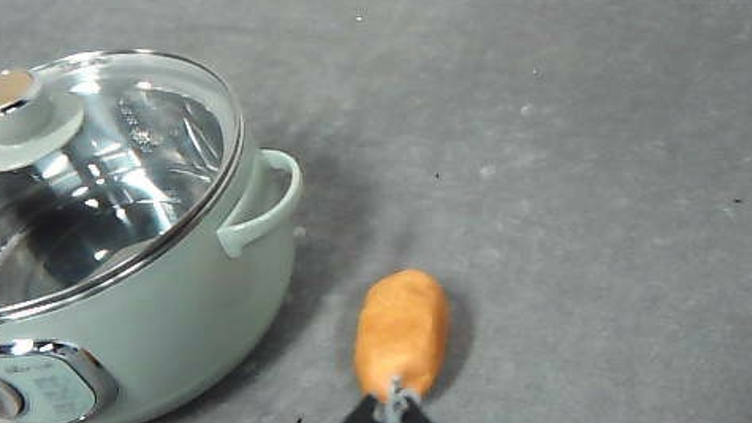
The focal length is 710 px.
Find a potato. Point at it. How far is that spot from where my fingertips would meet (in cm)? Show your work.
Where the fingertips would meet: at (393, 409), depth ≈ 13.4 cm
Potato: at (401, 333), depth ≈ 42.0 cm
Ahead = object depth − fingertip depth = 42.0 − 13.4 = 28.6 cm
Right of the fingertips ≈ 0.4 cm
Down from the fingertips ≈ 1.1 cm
Straight-line distance = √(ahead² + right² + down²) = √(28.6² + 0.4² + 1.1²) = 28.6 cm
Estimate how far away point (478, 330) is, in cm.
47.7
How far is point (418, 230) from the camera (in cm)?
54.5
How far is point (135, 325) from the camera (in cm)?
39.0
